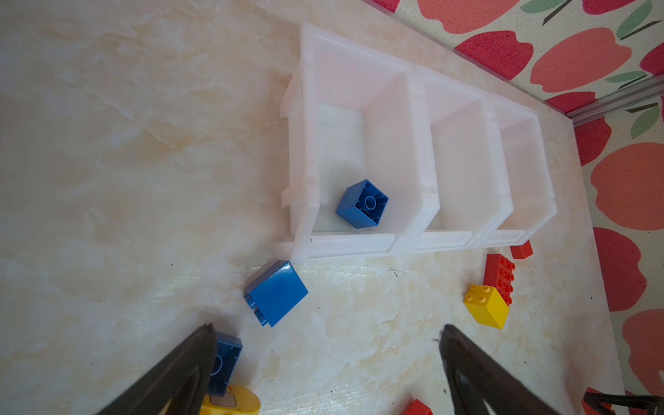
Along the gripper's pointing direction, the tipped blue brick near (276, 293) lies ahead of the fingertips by 7.7 centimeters.
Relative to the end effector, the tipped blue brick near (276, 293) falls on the left.
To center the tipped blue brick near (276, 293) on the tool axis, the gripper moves 3.9 centimeters to the left and 5.9 centimeters down.
